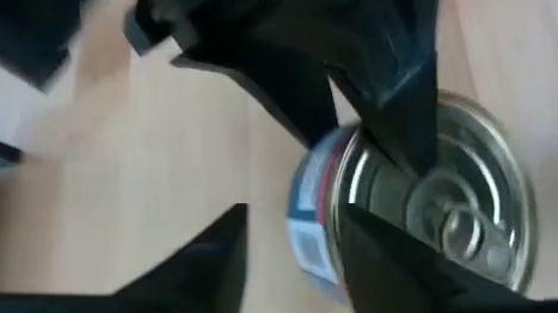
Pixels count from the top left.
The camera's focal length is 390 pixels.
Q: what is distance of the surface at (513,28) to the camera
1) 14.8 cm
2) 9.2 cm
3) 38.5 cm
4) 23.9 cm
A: 4
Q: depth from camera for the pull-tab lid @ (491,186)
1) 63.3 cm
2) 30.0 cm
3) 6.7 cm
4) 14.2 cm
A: 4
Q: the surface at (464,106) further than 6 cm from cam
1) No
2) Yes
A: 2
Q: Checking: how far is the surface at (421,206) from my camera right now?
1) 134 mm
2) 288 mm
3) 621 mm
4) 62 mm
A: 1
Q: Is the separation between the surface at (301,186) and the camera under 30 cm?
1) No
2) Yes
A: 2
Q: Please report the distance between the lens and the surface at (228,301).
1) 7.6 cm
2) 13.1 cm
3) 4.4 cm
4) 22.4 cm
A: 1
